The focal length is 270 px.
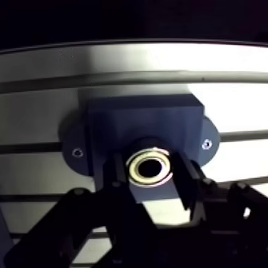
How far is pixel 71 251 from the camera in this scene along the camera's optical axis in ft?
0.359

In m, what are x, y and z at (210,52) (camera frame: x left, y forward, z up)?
(-0.055, 0.182, 0.057)

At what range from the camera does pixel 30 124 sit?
0.624ft

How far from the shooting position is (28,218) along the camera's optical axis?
0.232 meters

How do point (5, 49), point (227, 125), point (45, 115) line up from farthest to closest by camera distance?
point (227, 125) → point (45, 115) → point (5, 49)

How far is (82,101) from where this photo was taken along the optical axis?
187 mm

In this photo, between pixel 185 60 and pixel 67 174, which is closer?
pixel 185 60

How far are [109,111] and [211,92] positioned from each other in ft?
0.262

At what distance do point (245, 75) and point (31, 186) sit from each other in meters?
0.196

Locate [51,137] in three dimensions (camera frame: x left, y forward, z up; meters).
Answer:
(0.061, 0.197, -0.002)

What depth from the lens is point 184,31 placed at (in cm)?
17.5

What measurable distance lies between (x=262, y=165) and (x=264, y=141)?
25 millimetres

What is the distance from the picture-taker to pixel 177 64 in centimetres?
18.3

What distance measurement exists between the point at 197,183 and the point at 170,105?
5.6 centimetres

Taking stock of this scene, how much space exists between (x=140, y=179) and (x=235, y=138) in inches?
3.71

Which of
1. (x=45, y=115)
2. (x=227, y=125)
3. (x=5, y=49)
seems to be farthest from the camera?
(x=227, y=125)

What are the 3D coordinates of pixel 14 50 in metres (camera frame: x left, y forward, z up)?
(0.079, 0.166, 0.057)

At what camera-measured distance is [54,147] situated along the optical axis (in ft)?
0.677

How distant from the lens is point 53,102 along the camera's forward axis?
0.185 meters

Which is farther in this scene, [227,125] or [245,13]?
[227,125]

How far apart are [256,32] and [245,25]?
1.1cm

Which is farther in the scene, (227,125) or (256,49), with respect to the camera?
(227,125)

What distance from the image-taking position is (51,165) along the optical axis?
209 mm
